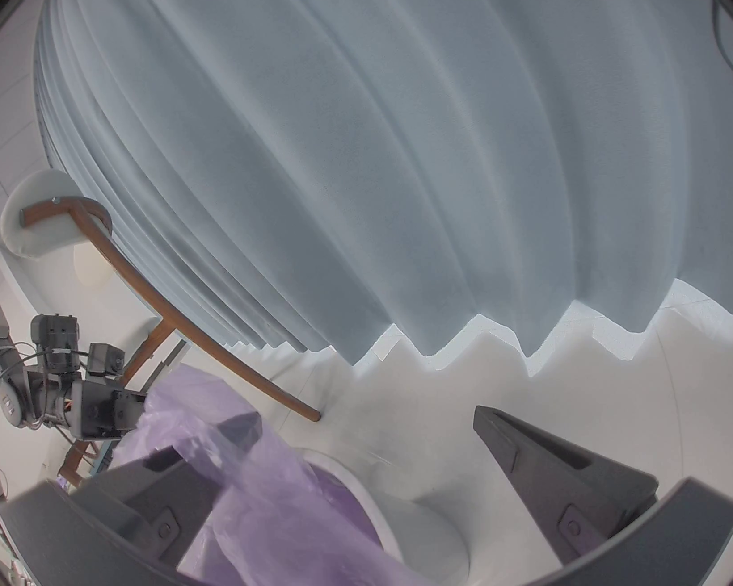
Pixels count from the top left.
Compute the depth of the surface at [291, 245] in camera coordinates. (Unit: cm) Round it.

I'd say 41 cm.

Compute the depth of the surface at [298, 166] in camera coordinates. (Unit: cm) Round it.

I'd say 25 cm.

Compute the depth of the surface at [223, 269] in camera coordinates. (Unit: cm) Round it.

I'd say 52 cm.

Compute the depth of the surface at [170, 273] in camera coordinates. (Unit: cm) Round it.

I'd say 76 cm.

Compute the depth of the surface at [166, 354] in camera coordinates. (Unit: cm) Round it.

I'd say 248 cm.

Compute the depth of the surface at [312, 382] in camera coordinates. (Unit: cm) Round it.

I'd say 63 cm.

